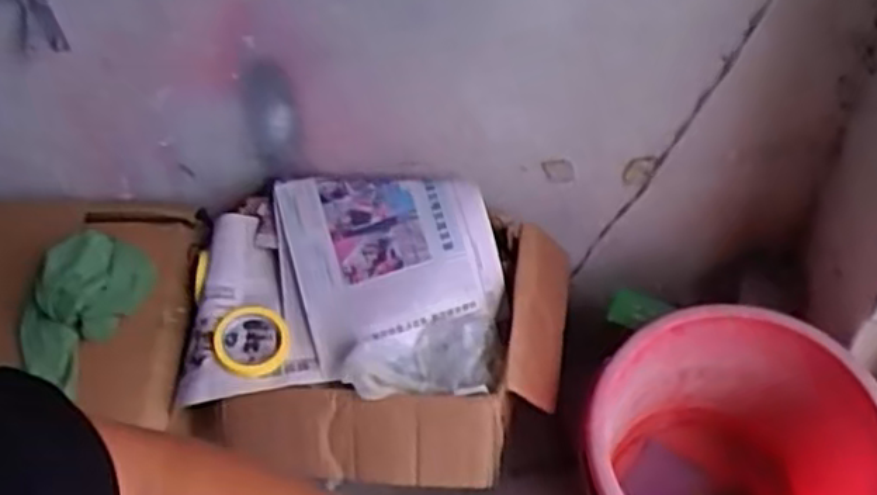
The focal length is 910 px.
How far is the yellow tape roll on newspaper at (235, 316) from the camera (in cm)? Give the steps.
Edge pixels: (211, 340), (290, 340)
True size ≈ 10.6 cm
Size in pixels = 290 - 211 = 79 px
Distance = focal length * true size / size in pixels = 910 * 10.6 / 79 = 122.1 cm
